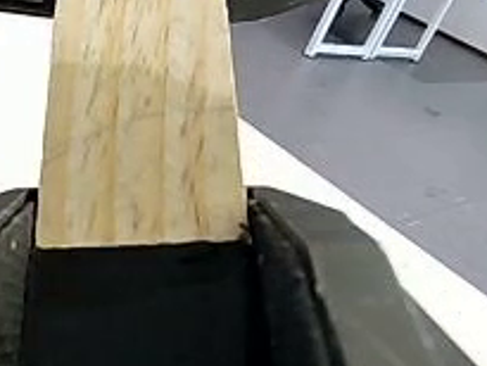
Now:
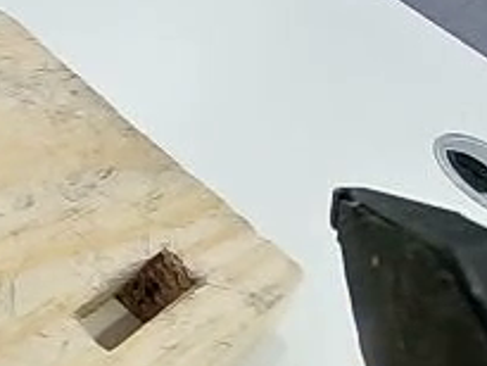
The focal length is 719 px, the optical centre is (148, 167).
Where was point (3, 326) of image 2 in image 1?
out of view
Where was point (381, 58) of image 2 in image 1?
out of view
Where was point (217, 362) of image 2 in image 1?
out of view
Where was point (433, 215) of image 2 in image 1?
on the gripper
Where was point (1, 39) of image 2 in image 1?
out of view
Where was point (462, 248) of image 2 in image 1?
on the gripper
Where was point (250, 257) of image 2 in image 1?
out of view
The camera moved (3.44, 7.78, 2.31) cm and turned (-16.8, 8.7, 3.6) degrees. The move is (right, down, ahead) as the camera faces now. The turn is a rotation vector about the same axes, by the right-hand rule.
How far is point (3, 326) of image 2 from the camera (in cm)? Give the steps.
Match in image 1: out of view, so can't triangulate
Estimated depth ≈ 15.8 cm
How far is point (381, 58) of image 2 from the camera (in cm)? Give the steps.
Match in image 1: out of view, so can't triangulate
Estimated depth ≈ 39.0 cm
